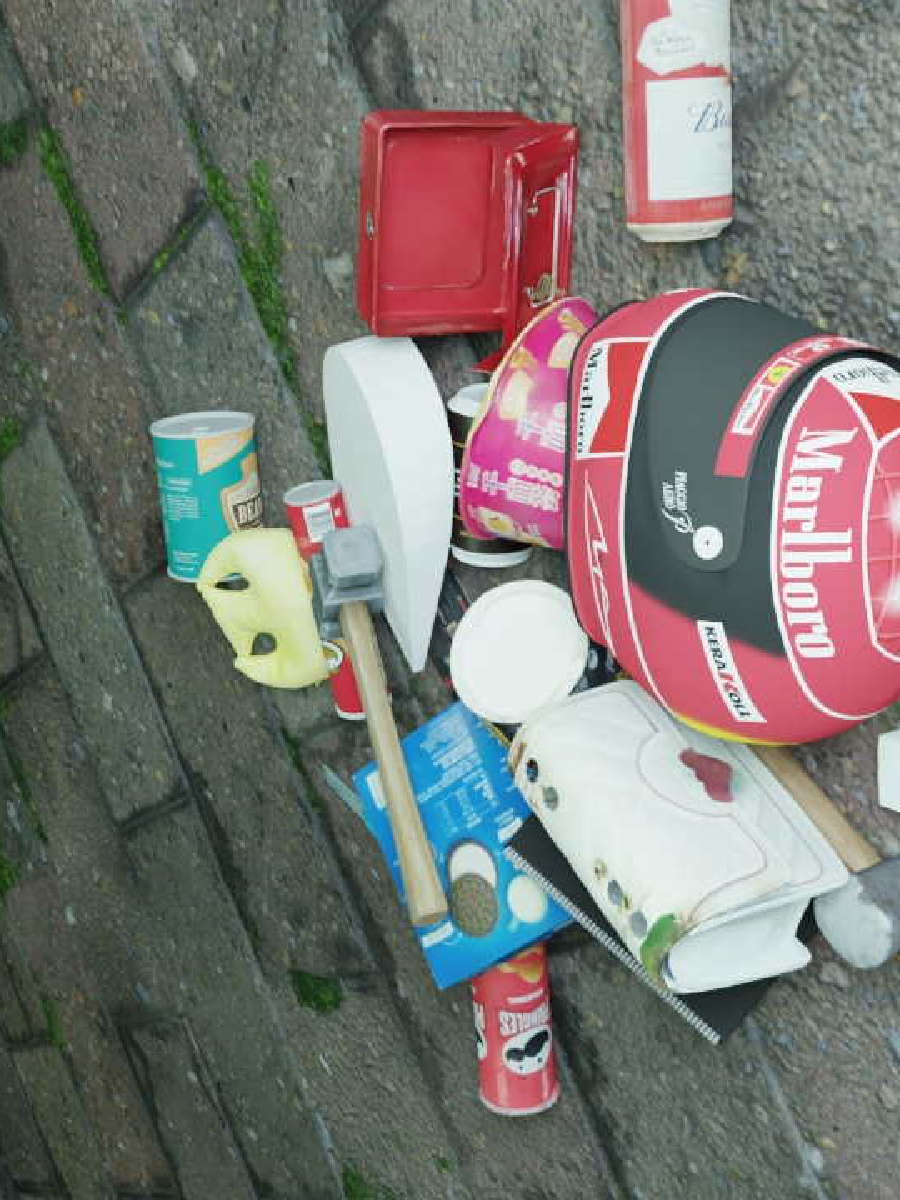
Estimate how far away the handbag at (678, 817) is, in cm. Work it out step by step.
Edge pixels: (581, 692), (781, 974)
True size ~ 21.8 cm
Size in the image = sqrt((781 - 581)**2 + (974 - 692)**2) = 346 px
Focal length ~ 1530 px
Distance from the camera = focal length * true size / size in the image = 1530 * 21.8 / 346 = 96.4 cm
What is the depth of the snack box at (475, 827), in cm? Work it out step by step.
Edge pixels: (411, 732), (510, 956)
True size ~ 19.5 cm
Size in the image = sqrt((510 - 411)**2 + (956 - 732)**2) = 245 px
Distance from the camera = focal length * true size / size in the image = 1530 * 19.5 / 245 = 121.8 cm
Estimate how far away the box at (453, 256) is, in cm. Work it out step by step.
Edge pixels: (479, 111), (479, 371)
True size ~ 18.4 cm
Size in the image = 371 - 111 = 260 px
Distance from the camera = focal length * true size / size in the image = 1530 * 18.4 / 260 = 108.3 cm
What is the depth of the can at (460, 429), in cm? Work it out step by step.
Edge pixels: (456, 392), (504, 568)
True size ~ 14.0 cm
Size in the image = sqrt((504 - 456)**2 + (568 - 392)**2) = 182 px
Distance from the camera = focal length * true size / size in the image = 1530 * 14.0 / 182 = 117.7 cm
